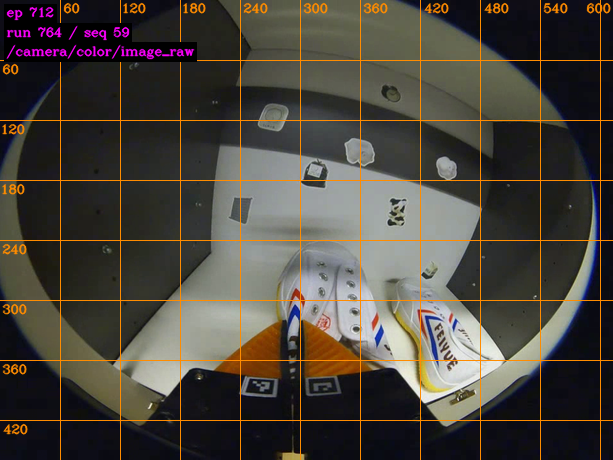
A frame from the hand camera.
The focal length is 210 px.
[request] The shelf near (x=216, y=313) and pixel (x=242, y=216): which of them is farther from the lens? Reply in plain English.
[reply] Comparing pixel (x=242, y=216) and the shelf near (x=216, y=313), the more distant object is pixel (x=242, y=216).
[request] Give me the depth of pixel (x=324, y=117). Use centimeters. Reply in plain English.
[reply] The estimated depth of pixel (x=324, y=117) from the camera is 25.6cm.
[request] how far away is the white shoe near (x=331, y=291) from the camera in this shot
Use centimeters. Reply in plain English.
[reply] The white shoe near (x=331, y=291) appears at a camera distance of 17.9cm.
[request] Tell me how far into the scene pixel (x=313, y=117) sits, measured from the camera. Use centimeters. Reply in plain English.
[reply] In camera coordinates, pixel (x=313, y=117) has a depth of 25.7cm.
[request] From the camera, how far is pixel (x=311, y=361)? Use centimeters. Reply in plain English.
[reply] The estimated depth of pixel (x=311, y=361) from the camera is 8.7cm.
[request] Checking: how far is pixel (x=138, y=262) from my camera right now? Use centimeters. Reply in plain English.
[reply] Pixel (x=138, y=262) is at a depth of 13.5cm.
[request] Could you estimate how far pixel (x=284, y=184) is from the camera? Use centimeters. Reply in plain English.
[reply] Measured from the camera, pixel (x=284, y=184) is 29.7cm away.
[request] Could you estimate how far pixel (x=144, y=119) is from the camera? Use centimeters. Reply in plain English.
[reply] The distance between the lens and pixel (x=144, y=119) is 9.5cm.
